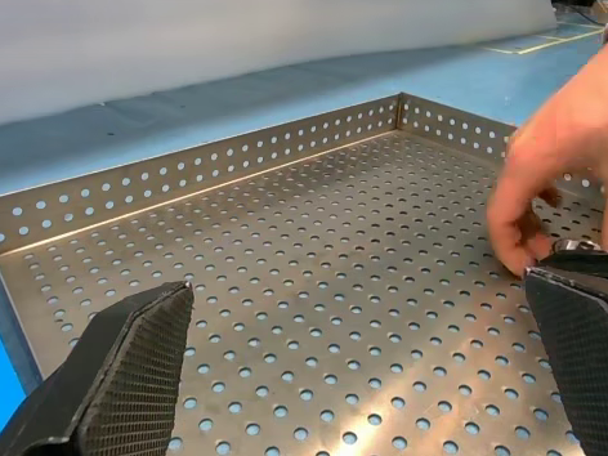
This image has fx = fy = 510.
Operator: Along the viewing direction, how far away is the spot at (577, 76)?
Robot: 28.5 centimeters
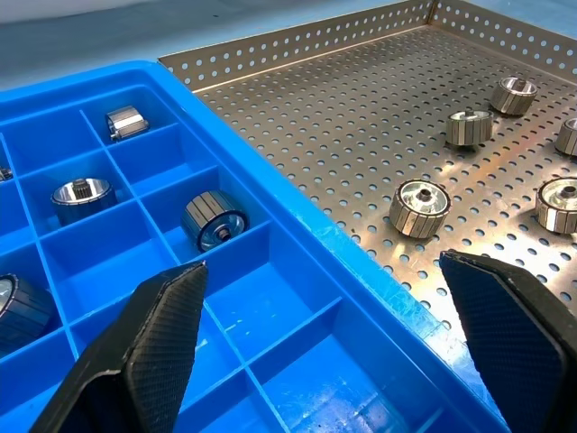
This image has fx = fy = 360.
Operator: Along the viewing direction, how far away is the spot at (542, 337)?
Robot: 6.4 centimeters
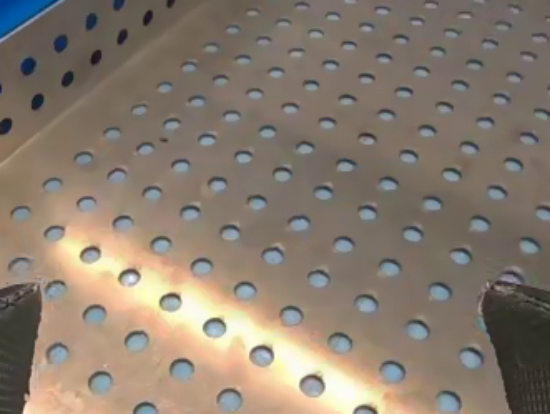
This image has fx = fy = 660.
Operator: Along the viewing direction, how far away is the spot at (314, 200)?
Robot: 23.8 centimeters
